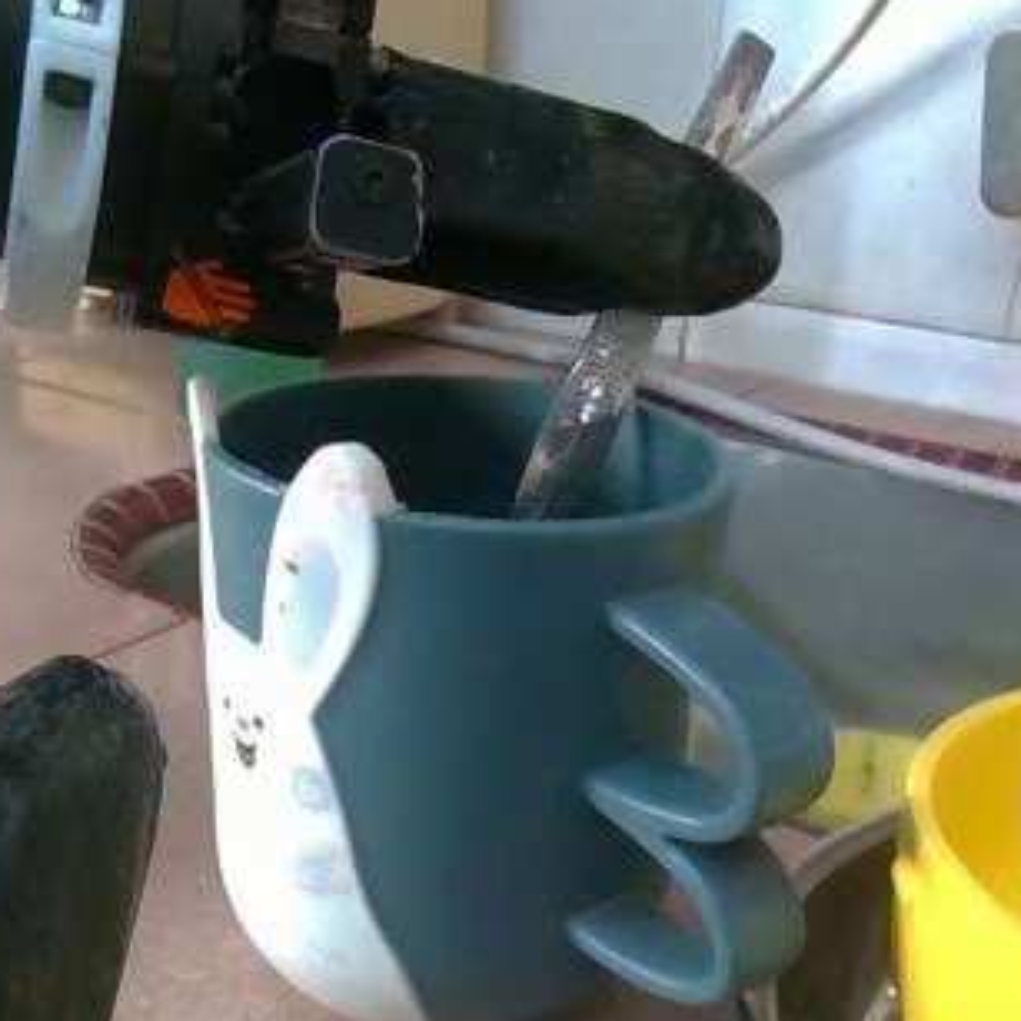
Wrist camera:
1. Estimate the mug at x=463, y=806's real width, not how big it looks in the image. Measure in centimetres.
Probably around 8.6 centimetres.
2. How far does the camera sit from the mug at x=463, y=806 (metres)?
Somewhere near 0.183 metres.
